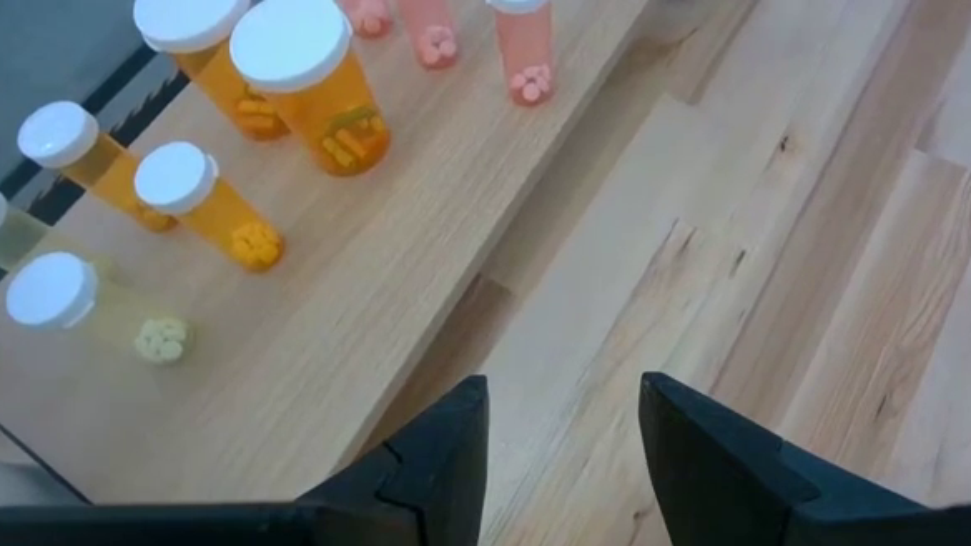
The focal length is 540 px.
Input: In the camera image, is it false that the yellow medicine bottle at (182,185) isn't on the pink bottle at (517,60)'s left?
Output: yes
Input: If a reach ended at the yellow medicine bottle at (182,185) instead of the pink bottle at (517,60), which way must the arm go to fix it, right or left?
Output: right
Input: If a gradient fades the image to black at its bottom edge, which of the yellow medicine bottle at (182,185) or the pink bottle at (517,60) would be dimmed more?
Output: the yellow medicine bottle
